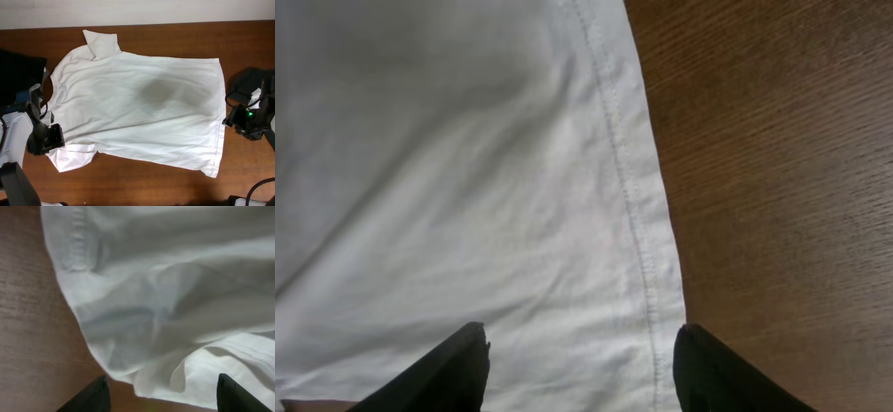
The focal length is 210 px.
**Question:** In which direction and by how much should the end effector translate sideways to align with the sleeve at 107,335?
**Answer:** Left by 36 millimetres.

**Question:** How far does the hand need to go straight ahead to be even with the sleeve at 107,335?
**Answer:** 43 millimetres.

